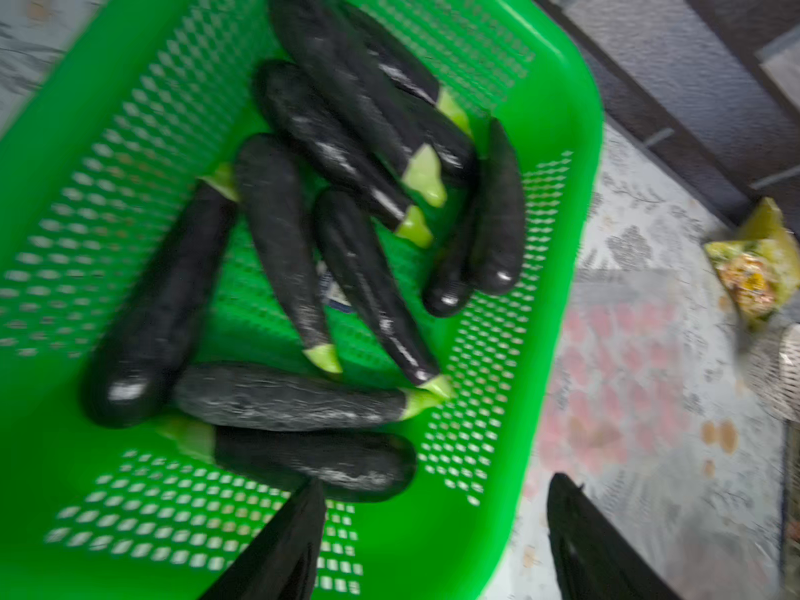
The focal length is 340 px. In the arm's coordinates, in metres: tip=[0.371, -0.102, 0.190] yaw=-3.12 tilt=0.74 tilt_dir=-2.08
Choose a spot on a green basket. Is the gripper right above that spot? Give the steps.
Green basket: at (85, 513)
Going straight down, the gripper lands at: (343, 411)
Gap right in the picture ≈ -0.115 m
Gap up in the picture ≈ -0.030 m
Picture right, in the arm's axes = (cos(yaw), sin(yaw)) = (cos(-3.12), sin(-3.12)) = (-1.000, -0.022)
Picture up, in the arm's axes = (-sin(yaw), cos(yaw)) = (0.022, -1.000)
Move = gap right · picture right + gap up · picture up = -0.115 · (-1.000, -0.022) + (-0.030) · (0.022, -1.000) = (0.114, 0.033) m
Target = tip + move = (0.371, -0.102) + (0.114, 0.033) = (0.485, -0.069) m
Distance to move = √(0.114² + 0.033²) = 0.119 m
Lined up (within 0.02 m)? 0.119 ≥ 0.02, so no
